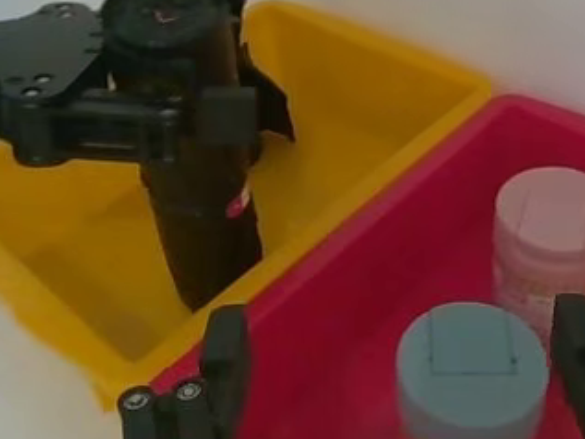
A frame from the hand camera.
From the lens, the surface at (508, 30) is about 36.6 centimeters away.
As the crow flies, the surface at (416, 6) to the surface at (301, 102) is 11.1 centimeters.
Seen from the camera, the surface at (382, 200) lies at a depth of 31.8 centimeters.
